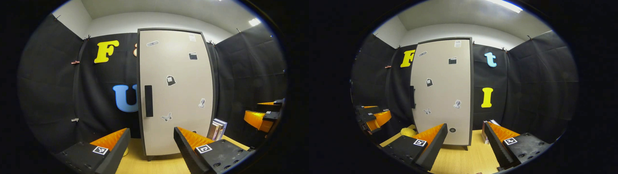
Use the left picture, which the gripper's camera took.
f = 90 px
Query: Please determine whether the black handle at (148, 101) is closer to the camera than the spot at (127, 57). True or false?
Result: true
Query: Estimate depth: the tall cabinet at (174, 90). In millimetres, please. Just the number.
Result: 387
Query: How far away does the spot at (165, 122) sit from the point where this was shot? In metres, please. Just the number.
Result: 0.39
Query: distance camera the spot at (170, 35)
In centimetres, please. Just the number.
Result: 40
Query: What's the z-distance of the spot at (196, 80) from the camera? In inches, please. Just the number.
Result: 15
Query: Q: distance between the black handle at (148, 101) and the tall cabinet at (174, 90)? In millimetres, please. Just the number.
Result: 125
